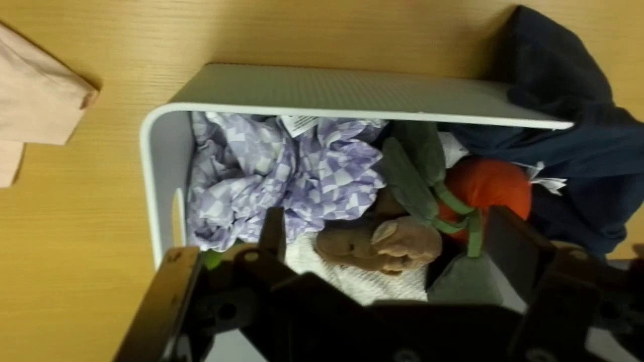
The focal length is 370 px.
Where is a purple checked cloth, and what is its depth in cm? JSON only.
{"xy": [307, 174], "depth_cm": 32.3}
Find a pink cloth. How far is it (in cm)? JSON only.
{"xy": [48, 96], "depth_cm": 36.6}
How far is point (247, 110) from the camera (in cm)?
23.7
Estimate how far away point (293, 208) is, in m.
0.33
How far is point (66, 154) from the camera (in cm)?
39.9
